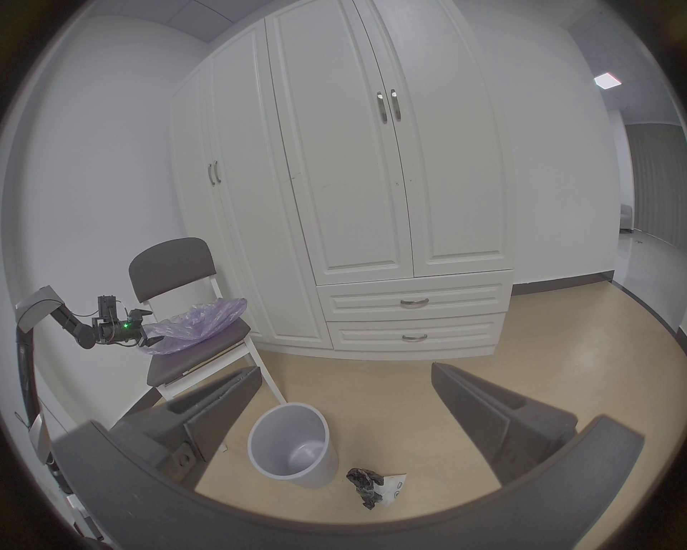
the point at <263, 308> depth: 36.9 inches.
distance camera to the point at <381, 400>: 26.3 inches.
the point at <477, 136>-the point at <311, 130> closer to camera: The point at <477, 136>.
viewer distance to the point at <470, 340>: 27.5 inches.
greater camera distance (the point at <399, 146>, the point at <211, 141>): The point at <211, 141>.
